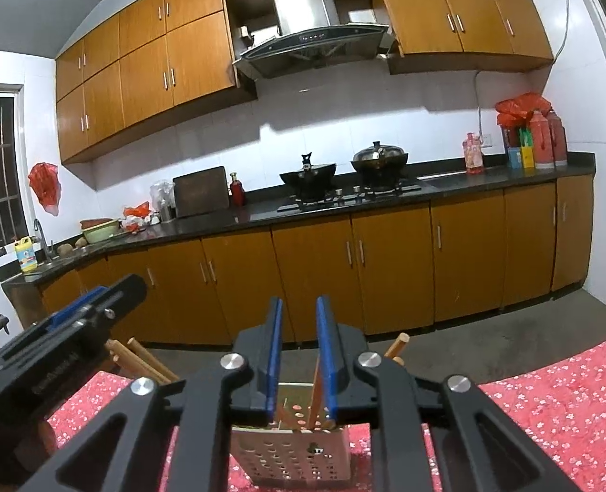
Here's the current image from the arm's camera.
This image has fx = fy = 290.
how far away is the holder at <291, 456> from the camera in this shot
0.8 feet
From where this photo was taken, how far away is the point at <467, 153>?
5.1 feet
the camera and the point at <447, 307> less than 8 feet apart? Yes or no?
Yes
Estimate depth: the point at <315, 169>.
4.7 feet
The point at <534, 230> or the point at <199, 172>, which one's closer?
The point at <534, 230>
